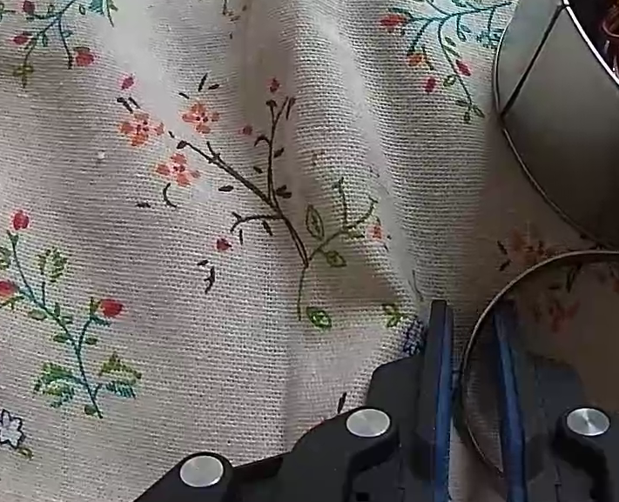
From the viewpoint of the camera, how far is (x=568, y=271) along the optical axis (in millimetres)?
116

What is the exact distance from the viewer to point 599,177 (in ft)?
0.337

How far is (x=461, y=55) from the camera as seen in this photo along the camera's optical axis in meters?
0.132

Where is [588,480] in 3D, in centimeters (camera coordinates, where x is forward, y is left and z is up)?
(6.6, -3.8, -3.6)

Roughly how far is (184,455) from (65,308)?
4.6 cm

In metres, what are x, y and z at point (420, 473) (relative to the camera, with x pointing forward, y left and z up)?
(0.076, -0.015, -0.034)

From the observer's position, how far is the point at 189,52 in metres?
0.149

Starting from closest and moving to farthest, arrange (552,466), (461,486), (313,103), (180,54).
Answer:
(552,466), (461,486), (313,103), (180,54)

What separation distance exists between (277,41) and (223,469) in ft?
0.336

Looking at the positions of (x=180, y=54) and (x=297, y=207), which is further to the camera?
(x=180, y=54)

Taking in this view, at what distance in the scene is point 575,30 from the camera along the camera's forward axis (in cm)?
8.6

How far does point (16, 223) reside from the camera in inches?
5.07

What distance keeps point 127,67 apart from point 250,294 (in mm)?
72

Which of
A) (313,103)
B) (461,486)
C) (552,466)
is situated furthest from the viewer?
(313,103)

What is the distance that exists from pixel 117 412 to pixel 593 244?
0.122 m

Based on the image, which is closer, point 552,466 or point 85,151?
point 552,466

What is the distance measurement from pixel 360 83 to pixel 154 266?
0.067 m

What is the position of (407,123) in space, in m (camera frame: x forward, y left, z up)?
(0.124, -0.023, 0.030)

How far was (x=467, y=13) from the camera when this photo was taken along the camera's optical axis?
136 millimetres

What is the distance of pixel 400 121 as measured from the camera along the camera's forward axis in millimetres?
124

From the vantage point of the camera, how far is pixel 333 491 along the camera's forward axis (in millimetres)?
71

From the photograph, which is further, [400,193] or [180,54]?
[180,54]

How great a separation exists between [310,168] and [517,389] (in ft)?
0.212
